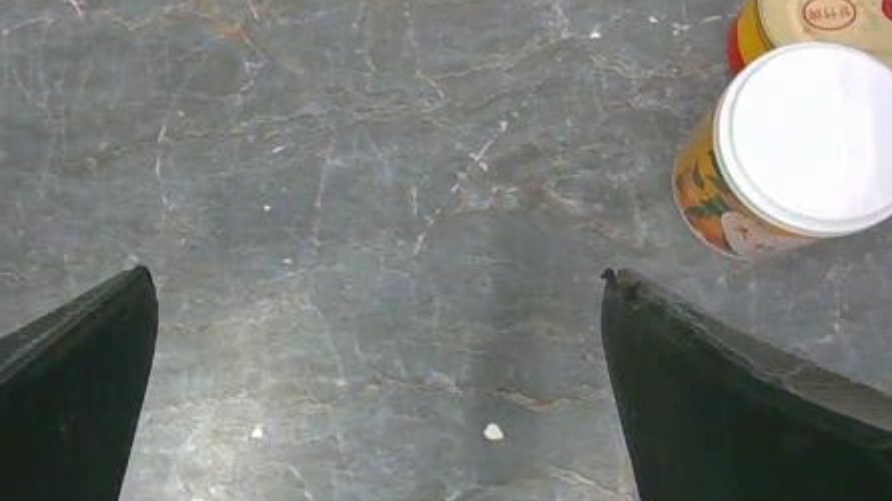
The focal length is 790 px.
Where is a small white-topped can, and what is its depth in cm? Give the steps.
Location: (810, 151)
Endpoints: (771, 52), (820, 238)
Apparent span = √((820 - 771)² + (238 - 52)²) = 192 px
Real span ≈ 6.4 cm
Distance from the camera = focal length · real span / apparent span = 790 · 6.4 / 192 = 26.3 cm
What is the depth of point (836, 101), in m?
0.258
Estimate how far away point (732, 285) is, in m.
0.320
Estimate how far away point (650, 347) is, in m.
0.123
